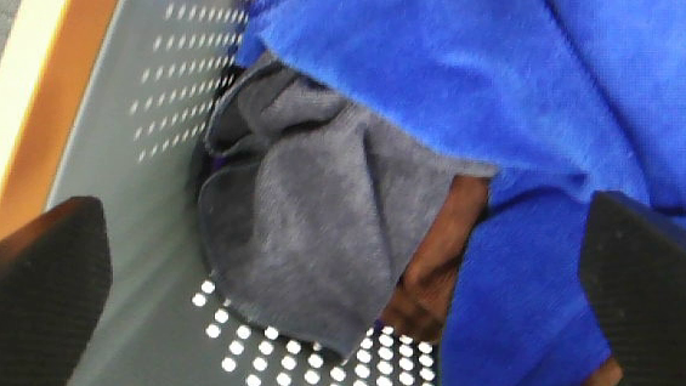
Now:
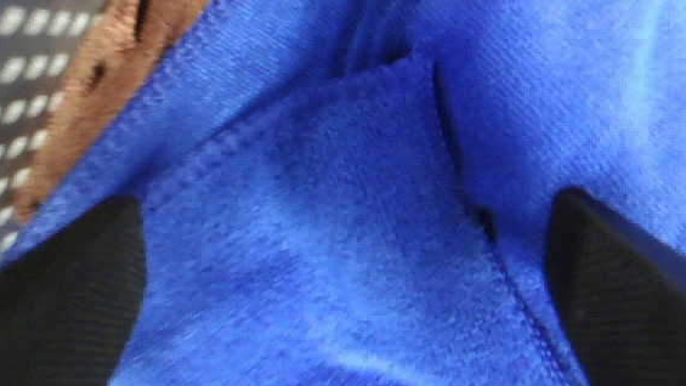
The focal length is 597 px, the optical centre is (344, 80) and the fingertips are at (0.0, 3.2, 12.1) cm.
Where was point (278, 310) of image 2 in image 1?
[406, 28]
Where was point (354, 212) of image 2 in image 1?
out of view
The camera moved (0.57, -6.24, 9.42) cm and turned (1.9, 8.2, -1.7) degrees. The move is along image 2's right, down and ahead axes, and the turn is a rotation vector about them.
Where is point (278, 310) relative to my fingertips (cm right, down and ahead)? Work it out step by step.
Same point in image 1: (406, 28)
Lens distortion: small
Corrected for the turn = (406, 28) rotated by (-1.9, -8.2, 1.7) degrees = (321, 49)
Parallax in y = 49 - 310 = -261 px
Pixels from centre = 49 - 80 = -31 px
Depth = (focal length * move down - pixels from centre * move ahead) / parallax = (597 * (-6.24) - (-31) * 9.42) / (-261) = (-3725.28 - (-292.02)) / (-261) = -3433.26 / (-261) = 13.2 cm
Right of the camera = (x - centre x) * depth / focal length = (278 - 344) * 13.2 / 597 = -1.5 cm
Down from the camera = (y - centre y) * depth / focal length = (310 - 80) * 13.2 / 597 = 5.1 cm
From the fingertips = (right, down, depth) - fingertips = (-1.5, 5.1, 13.2) - (0.0, 3.2, 12.1) = (-1.5, 1.9, 1.1) cm
Between the fingers? no
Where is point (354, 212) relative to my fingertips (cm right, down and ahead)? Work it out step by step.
Same point in image 1: out of view, so can't triangulate
Estimated depth ≈ 12.6 cm
Right of the camera = (x - centre x) * depth / focal length = (354 - 344) * 12.6 / 597 = 0.2 cm
Down from the camera = (y - centre y) * depth / focal length = (212 - 80) * 12.6 / 597 = 2.8 cm
From the fingertips = (right, down, depth) - fingertips = (0.2, 2.8, 12.6) - (0.0, 3.2, 12.1) = (0.2, -0.4, 0.5) cm
Between the fingers? maybe
